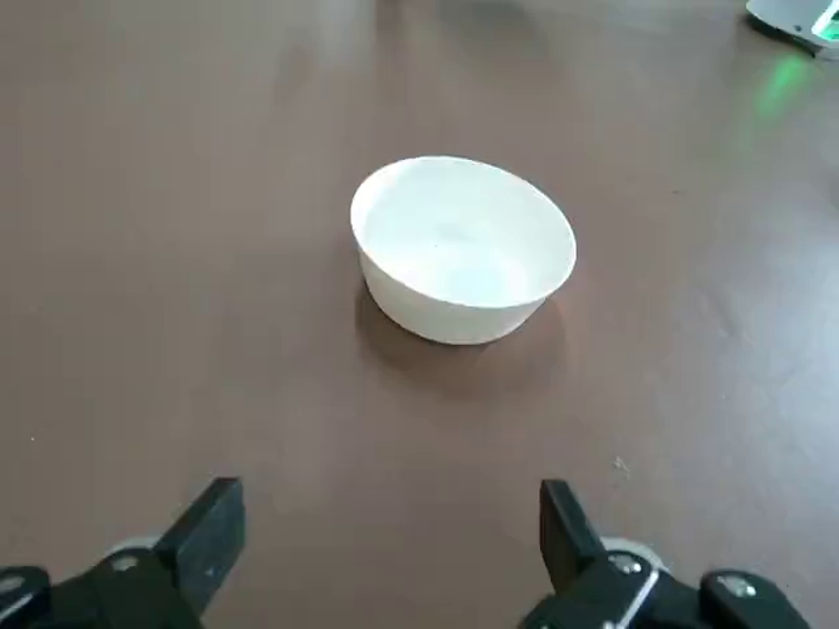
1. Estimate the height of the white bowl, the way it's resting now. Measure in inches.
1.7in
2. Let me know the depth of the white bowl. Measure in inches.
12.4in
